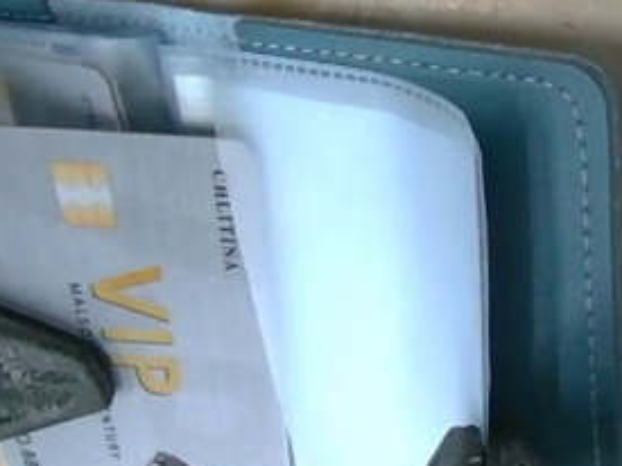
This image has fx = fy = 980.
In terms of distance from the camera, by what margin does the white credit card at (111, 351) exceed the spot at (614, 116)?
64 millimetres
Check: the spot at (607, 184) nearer than 90 millimetres to camera? (Y/N)
N
Kindly provide the distance between the white credit card at (111, 351) and the spot at (607, 184).
96 millimetres
how much further back is the spot at (225, 365) compared to the card holder at (566, 245)
49 millimetres
Tell me how far it is between the spot at (295, 247) and the card holder at (566, 245).
46 millimetres
Tell me the distance from the camera to the spot at (347, 313).
153 millimetres
How far away from the viewer does the spot at (342, 265) sit?
150 millimetres
Tell me the distance from the camera to the spot at (107, 75).
163 millimetres
